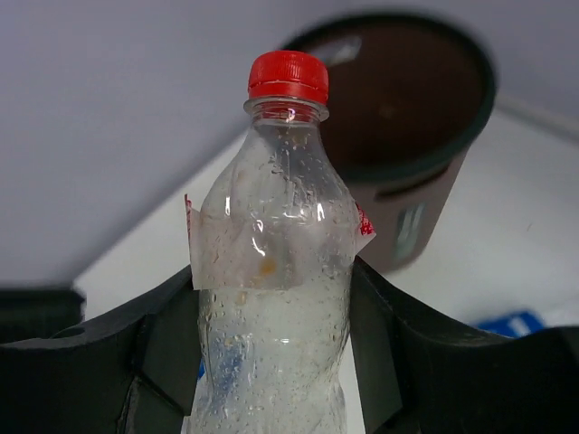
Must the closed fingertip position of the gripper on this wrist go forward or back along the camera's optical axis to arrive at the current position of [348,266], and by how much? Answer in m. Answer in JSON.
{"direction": "back", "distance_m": 0.024}

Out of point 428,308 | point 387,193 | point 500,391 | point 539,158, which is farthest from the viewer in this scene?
point 539,158

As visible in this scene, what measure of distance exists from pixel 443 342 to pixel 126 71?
50.8cm

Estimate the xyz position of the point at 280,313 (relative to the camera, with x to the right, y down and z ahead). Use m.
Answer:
(-0.003, 0.029, 0.111)

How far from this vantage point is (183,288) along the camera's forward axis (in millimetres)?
108

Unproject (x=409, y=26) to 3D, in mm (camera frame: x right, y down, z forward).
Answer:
(109, -178, 327)

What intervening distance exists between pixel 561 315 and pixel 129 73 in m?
0.59

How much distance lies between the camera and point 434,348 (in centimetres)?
5.6

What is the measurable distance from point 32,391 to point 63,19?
458 millimetres

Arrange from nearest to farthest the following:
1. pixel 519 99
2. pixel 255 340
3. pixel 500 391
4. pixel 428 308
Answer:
pixel 500 391 → pixel 428 308 → pixel 255 340 → pixel 519 99

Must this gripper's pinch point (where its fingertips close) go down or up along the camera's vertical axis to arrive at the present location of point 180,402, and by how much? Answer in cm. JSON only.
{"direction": "down", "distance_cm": 3.3}

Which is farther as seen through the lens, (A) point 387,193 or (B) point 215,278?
(A) point 387,193

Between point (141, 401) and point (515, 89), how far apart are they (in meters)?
0.65

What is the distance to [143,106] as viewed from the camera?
19.62 inches

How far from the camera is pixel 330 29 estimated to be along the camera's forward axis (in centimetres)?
34.3

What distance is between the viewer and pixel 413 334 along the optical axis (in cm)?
6.9

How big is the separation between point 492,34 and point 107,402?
2.091 ft

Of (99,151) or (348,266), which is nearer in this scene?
(348,266)

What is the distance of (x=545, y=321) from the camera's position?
38.9cm

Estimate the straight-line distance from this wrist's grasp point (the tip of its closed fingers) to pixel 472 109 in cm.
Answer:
22.3

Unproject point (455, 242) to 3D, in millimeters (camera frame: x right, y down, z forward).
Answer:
(209, 29, 453)

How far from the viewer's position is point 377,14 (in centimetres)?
33.7

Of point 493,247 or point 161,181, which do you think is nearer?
point 493,247

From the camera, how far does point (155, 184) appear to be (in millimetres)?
591

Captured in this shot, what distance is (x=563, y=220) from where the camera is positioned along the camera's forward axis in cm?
44.0

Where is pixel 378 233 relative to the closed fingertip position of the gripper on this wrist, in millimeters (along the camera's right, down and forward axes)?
(88, -6, 190)
